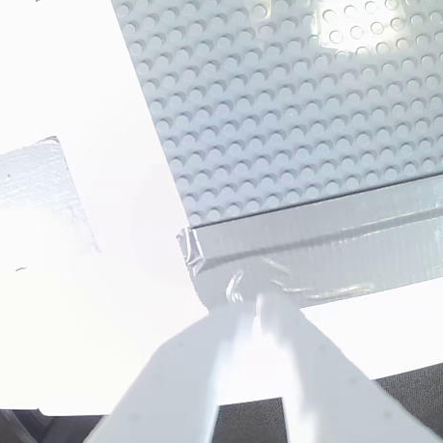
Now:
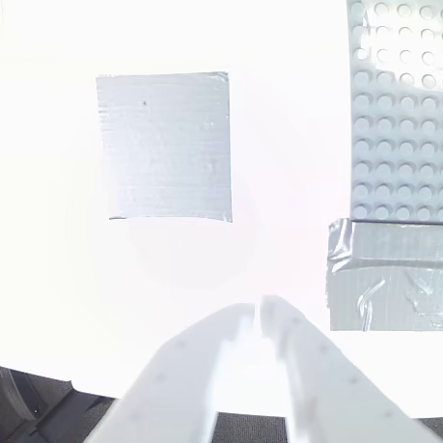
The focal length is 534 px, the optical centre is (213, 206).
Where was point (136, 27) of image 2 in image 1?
out of view
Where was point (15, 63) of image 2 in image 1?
out of view
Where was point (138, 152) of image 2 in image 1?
[17, 214]
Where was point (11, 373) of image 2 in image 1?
[13, 413]
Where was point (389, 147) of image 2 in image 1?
[199, 158]
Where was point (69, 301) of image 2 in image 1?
[13, 342]
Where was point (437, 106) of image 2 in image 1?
[232, 108]
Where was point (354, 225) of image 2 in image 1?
[195, 231]
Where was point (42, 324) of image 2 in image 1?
[2, 365]
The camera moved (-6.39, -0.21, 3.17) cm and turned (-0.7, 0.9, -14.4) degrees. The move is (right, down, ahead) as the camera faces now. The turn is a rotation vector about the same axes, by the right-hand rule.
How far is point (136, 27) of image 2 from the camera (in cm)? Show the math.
Same point in image 1: out of view, so can't triangulate
Depth: about 17.9 cm
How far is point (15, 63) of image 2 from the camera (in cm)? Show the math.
Same point in image 1: out of view, so can't triangulate
Depth: about 19.4 cm
